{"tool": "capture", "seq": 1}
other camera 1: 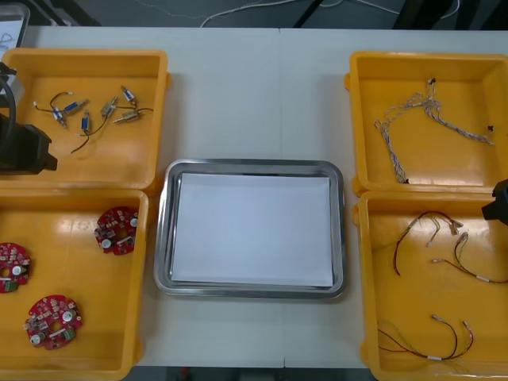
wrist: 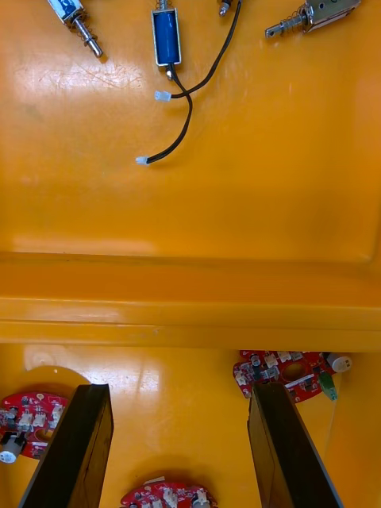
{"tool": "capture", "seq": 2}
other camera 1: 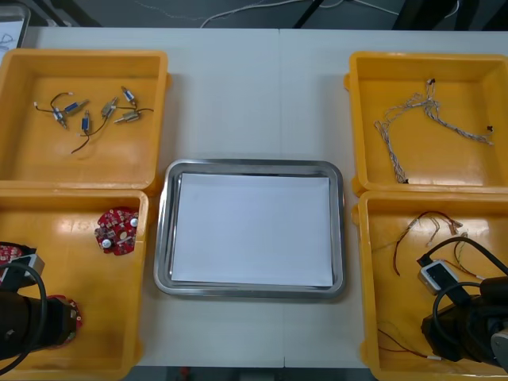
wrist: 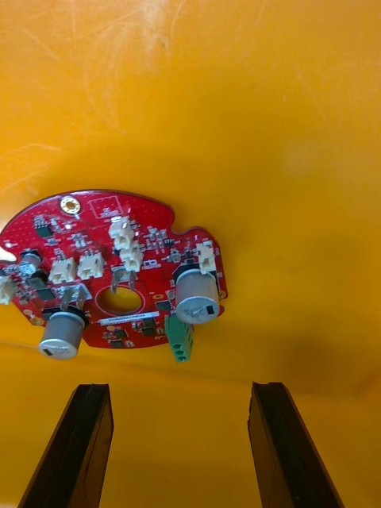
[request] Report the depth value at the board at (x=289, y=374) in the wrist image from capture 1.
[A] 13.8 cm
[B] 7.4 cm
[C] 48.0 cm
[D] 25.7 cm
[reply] D
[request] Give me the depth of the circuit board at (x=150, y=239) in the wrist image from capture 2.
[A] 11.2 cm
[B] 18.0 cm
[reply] A
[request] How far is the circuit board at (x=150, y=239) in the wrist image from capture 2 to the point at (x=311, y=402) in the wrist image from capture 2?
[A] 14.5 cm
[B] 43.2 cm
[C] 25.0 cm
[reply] A
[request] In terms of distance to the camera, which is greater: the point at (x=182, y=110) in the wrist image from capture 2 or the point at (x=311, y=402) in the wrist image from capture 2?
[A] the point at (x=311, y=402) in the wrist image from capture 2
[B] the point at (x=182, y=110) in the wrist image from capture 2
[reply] A
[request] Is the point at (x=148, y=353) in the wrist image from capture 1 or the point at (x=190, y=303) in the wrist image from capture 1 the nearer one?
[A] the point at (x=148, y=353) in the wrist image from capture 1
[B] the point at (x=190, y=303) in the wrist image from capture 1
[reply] B
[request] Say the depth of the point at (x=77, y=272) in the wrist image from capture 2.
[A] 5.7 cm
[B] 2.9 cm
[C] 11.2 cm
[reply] C
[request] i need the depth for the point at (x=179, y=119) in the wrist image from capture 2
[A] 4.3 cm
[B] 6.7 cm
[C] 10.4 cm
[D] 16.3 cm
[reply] C
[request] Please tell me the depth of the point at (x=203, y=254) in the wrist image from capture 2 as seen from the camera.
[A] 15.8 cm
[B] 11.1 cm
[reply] B
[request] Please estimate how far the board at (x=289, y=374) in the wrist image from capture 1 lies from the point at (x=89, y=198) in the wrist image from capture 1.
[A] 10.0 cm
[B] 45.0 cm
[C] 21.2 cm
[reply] C
